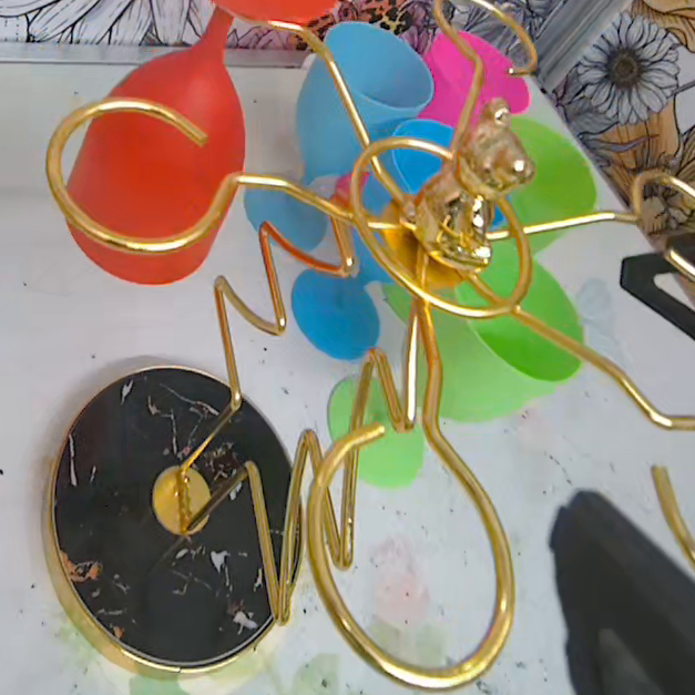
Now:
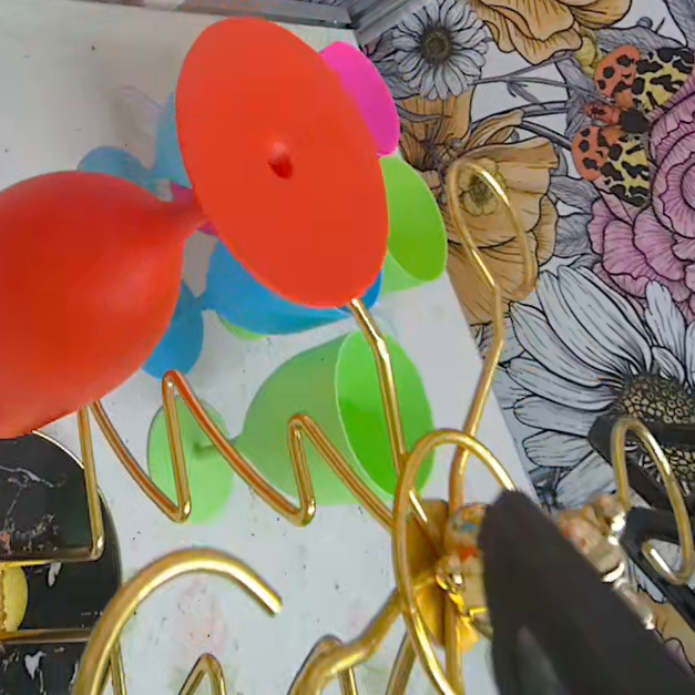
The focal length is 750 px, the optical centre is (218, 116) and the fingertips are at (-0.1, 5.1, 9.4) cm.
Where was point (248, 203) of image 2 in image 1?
out of view
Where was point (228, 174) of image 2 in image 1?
out of view
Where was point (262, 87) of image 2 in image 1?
out of view
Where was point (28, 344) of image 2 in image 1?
[130, 165]
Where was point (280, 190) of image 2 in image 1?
out of view
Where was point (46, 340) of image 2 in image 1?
[140, 158]
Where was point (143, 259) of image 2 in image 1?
[197, 85]
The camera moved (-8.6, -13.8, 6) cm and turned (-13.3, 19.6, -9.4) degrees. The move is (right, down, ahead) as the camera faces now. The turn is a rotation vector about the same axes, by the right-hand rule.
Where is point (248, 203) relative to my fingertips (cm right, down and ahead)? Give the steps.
In image 1: out of view, so can't triangulate
Depth ≈ 18.0 cm
Right of the camera ≈ 0.7 cm
Down from the camera ≈ 1.9 cm
From the fingertips = (right, down, depth) - fingertips = (0.7, 1.9, 18.0) - (-0.1, 5.1, 9.4) = (0.8, -3.2, 8.6) cm
If I closed now, would that point be between the fingertips? no
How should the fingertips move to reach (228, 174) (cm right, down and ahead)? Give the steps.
In image 1: out of view, so can't triangulate
Depth ≈ 17.9 cm
Right of the camera = (x - centre x) · depth / focal length = (228 - 218) · 17.9 / 750 = 0.2 cm
Down from the camera = (y - centre y) · depth / focal length = (174 - 116) · 17.9 / 750 = 1.4 cm
From the fingertips = (right, down, depth) - fingertips = (0.2, 1.4, 17.9) - (-0.1, 5.1, 9.4) = (0.3, -3.7, 8.5) cm
If I closed now, would that point be between the fingertips? no
